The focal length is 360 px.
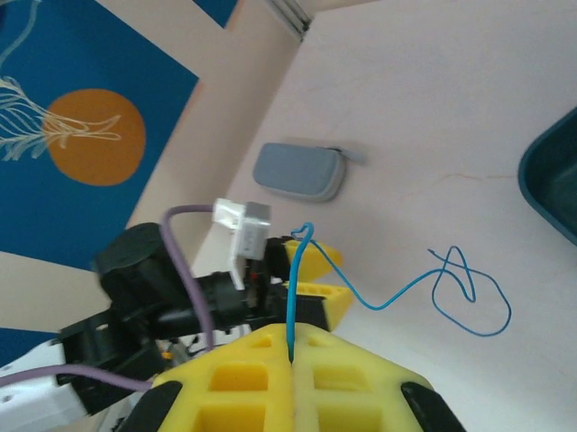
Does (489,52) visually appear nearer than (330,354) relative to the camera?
No

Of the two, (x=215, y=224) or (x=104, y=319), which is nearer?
(x=104, y=319)

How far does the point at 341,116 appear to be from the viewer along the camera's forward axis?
57.8 cm

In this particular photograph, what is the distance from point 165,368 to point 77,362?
0.076 metres

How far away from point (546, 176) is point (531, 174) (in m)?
0.033

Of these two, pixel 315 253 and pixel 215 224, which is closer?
pixel 315 253

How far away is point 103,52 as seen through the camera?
22.10 inches

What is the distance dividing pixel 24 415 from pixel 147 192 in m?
0.436

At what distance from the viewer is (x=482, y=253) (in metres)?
0.373

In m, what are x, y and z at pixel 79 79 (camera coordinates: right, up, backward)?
(-0.325, 0.215, -0.551)

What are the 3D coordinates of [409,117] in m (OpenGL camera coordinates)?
(0.171, 0.137, -0.491)

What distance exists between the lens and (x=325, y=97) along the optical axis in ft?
2.027

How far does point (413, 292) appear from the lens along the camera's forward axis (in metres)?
0.406

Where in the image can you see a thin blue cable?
[397, 292]

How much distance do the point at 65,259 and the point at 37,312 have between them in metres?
0.100

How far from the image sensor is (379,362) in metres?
0.071

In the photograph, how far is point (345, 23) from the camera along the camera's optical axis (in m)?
0.654

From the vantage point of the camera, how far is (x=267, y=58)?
76.1cm
